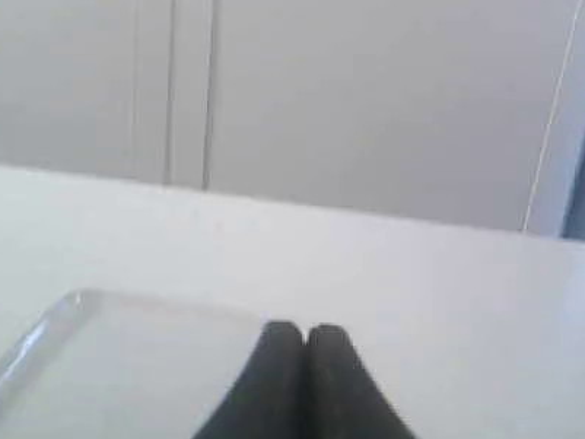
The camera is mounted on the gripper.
Q: Estimate the camera's range to point (x=225, y=28). Round it.
A: 0.88 meters.
Q: From where this photo was taken, how far away is the tray located at (x=89, y=422)? Round it.
A: 0.42 meters.
Q: Verify: point (x=57, y=61) has smaller depth from the camera than point (x=177, y=299). (yes/no)
A: No.
Q: From where this photo was taken, how far away is point (x=266, y=6)? Round it.
A: 0.87 meters.
Q: Depth ordering question: point (x=35, y=76) in front of point (x=302, y=212) relative to the camera? (yes/no)
A: No.
